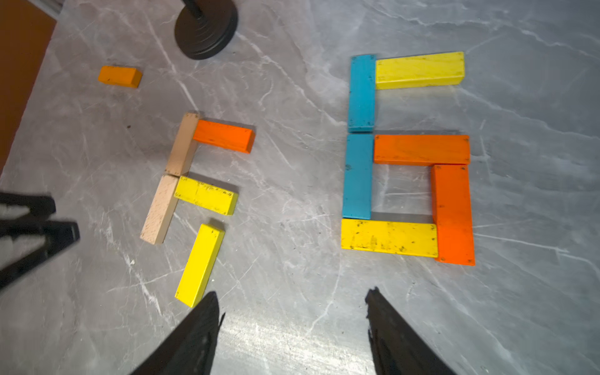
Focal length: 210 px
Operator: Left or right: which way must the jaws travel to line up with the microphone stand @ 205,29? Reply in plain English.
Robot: To grasp the microphone stand @ 205,29, the jaws have to slide left.
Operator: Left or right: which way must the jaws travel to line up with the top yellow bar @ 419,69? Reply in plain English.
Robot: To grasp the top yellow bar @ 419,69, the jaws have to slide right.
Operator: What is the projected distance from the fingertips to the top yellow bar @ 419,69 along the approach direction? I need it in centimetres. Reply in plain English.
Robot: For the fingertips to be even with the top yellow bar @ 419,69, the arm must advance 20.8 cm.
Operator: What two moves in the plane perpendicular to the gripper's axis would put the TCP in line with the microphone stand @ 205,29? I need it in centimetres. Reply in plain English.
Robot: The sideways and vertical offset from the gripper's axis to the microphone stand @ 205,29 is 14.5 cm to the left and 14.4 cm up.
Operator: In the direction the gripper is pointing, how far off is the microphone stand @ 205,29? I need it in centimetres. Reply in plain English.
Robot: The gripper's remaining advance to be level with the microphone stand @ 205,29 is 34.2 cm.
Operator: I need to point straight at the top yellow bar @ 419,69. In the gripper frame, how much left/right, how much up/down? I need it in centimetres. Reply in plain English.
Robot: Aligning the claw with the top yellow bar @ 419,69 in gripper coordinates takes 14.2 cm to the right and 8.9 cm up.
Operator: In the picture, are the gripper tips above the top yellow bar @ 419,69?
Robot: No.
